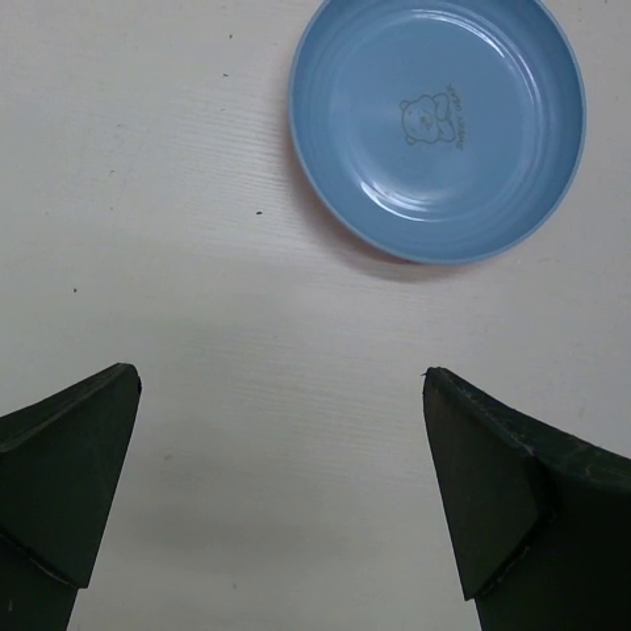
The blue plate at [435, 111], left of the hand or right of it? right
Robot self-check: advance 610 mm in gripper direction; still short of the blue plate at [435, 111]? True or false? false
